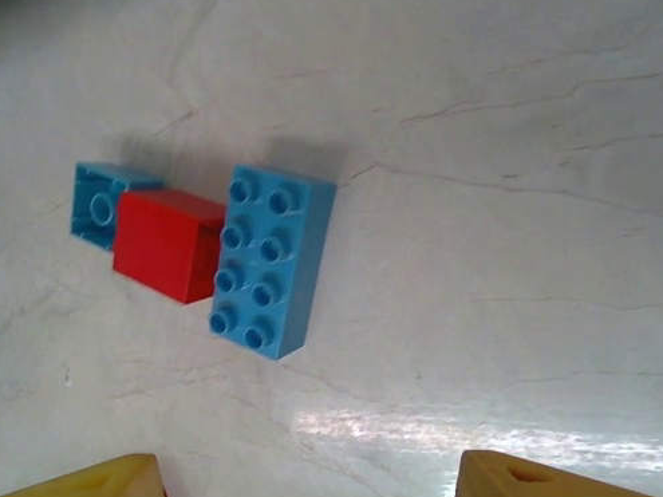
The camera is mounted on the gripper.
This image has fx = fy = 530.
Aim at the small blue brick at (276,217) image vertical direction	up
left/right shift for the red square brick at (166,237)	left by 4.9 centimeters
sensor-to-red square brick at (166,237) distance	18.6 centimeters
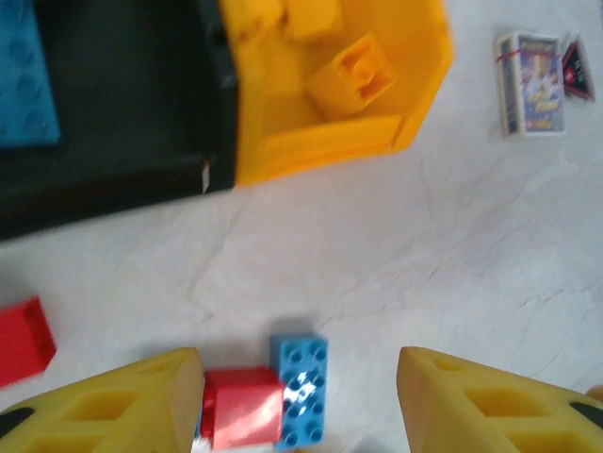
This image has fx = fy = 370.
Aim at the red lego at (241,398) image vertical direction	down
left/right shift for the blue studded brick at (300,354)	right by 0.2 centimeters
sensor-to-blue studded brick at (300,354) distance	21.7 centimeters
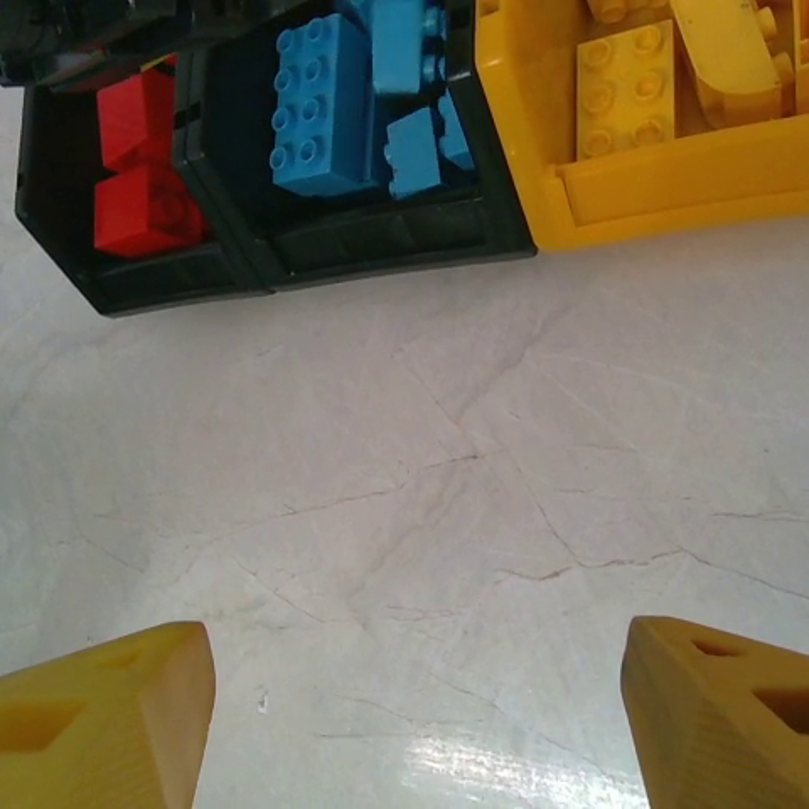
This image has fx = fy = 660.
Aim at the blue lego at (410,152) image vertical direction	up
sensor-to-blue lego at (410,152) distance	25.1 centimeters
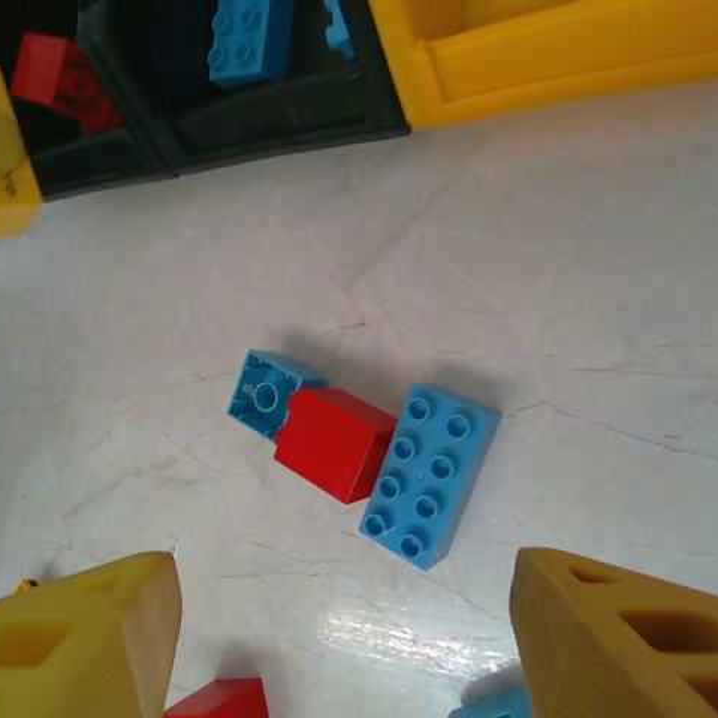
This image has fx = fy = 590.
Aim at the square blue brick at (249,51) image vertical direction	up
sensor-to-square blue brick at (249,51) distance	26.1 centimeters
